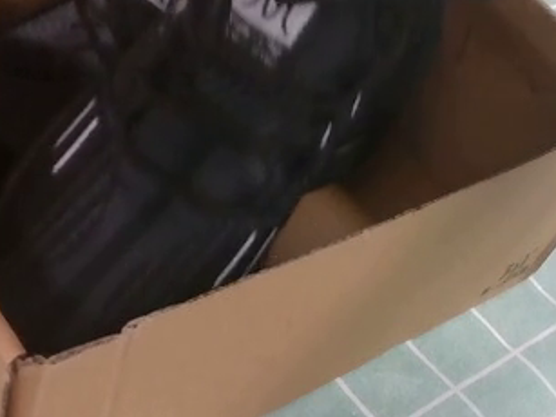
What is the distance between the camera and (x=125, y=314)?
0.421m

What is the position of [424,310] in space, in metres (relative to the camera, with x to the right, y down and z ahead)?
(0.066, 0.046, 0.488)

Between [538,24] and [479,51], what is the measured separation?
34 millimetres

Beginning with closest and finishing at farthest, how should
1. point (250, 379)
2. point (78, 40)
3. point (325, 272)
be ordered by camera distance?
1. point (325, 272)
2. point (250, 379)
3. point (78, 40)

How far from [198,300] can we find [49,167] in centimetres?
11.8

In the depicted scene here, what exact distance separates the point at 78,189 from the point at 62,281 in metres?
0.036

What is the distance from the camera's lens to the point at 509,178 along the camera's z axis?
425mm

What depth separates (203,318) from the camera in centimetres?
35.8

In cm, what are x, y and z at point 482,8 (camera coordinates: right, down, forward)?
(9.9, -9.6, 53.2)

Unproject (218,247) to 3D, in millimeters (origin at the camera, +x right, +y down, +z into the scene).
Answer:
(-24, 15, 434)

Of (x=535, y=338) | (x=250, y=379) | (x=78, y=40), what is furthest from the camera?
(x=535, y=338)

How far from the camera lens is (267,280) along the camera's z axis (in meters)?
0.362

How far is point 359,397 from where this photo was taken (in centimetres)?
48.6

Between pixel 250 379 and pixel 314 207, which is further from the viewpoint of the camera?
pixel 314 207

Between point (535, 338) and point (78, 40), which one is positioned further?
point (535, 338)

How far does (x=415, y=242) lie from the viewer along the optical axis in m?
0.417

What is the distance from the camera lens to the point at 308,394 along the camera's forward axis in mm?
480

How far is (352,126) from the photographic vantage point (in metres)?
0.466

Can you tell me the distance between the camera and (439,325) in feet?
1.712

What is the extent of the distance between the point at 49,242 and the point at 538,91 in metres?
0.235

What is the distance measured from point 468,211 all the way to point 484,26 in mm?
142

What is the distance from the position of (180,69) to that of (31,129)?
7.8 cm

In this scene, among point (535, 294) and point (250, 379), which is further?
point (535, 294)
